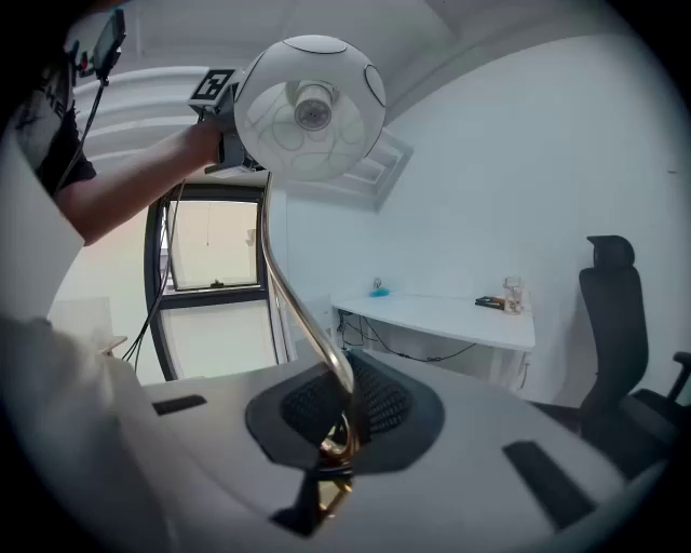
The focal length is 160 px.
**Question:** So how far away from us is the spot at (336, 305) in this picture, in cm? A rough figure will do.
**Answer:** 119cm.

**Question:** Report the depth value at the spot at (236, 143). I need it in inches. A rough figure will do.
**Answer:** 7in.

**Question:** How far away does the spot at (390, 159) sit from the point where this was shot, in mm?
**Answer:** 1297mm.

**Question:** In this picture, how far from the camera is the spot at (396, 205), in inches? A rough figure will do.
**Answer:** 54in.

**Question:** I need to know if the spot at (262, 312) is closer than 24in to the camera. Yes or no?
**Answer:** No.

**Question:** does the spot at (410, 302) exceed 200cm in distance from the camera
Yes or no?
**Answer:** No.

